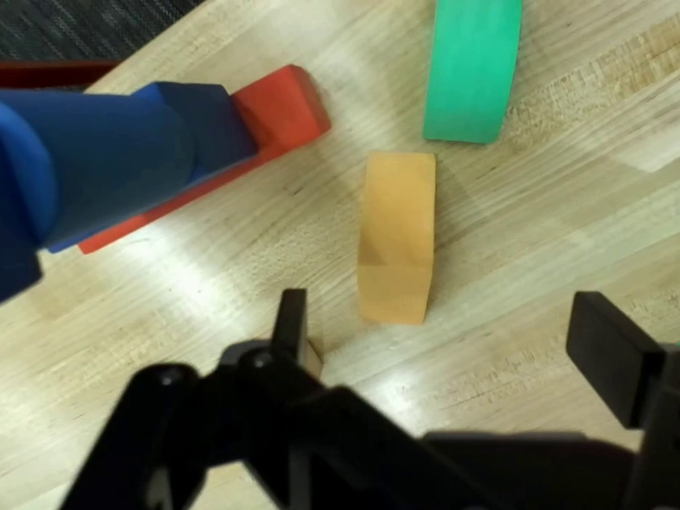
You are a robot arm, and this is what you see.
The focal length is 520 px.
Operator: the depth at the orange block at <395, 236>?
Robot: Around 259 millimeters.
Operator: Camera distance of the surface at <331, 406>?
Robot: Around 92 millimeters.
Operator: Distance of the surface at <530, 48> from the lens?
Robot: Around 267 millimeters.
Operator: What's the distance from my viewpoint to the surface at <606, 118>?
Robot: Around 273 millimeters.
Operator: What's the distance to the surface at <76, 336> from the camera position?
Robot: Around 349 millimeters.
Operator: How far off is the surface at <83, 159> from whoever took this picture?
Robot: Around 122 millimeters.
